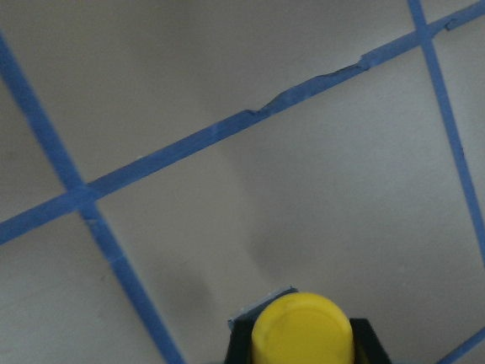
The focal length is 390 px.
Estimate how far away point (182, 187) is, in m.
0.225
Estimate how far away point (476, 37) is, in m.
0.279
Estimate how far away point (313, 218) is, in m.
0.255
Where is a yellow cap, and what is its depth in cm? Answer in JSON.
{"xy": [301, 333], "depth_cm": 14.4}
